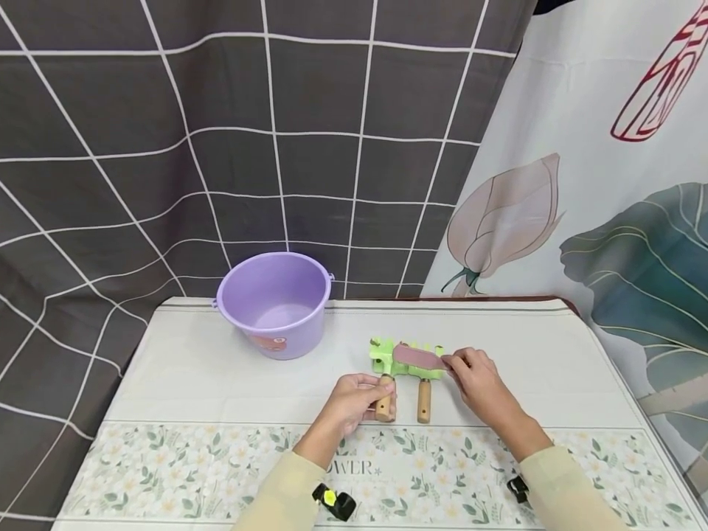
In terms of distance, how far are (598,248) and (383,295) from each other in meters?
0.46

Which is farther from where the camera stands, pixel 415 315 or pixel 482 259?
pixel 415 315

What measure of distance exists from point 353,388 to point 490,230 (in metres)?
0.41

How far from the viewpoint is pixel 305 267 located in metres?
0.66

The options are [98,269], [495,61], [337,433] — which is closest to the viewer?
[495,61]

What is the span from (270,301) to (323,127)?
35.0 cm

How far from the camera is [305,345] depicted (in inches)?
27.49

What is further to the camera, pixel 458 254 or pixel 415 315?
pixel 415 315

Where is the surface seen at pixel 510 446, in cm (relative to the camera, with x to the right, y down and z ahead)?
(21.9, 28.0, 48.4)

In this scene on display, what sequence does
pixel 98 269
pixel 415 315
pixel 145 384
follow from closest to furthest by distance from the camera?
pixel 98 269, pixel 145 384, pixel 415 315

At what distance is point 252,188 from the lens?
1.897ft

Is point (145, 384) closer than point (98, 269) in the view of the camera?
No

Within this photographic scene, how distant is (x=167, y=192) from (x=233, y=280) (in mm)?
208

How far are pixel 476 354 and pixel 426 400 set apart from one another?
15.9 cm

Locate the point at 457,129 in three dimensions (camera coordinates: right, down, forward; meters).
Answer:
(0.150, -0.220, 0.504)

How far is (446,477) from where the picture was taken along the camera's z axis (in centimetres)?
57.0

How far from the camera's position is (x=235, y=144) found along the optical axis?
513 millimetres

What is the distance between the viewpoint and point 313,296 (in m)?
0.65

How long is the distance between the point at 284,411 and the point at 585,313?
702 millimetres

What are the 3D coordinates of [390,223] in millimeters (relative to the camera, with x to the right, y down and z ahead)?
(68, -87, 650)

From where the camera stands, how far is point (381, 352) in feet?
2.17

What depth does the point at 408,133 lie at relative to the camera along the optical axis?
1.671 feet

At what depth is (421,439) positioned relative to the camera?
2.009 feet
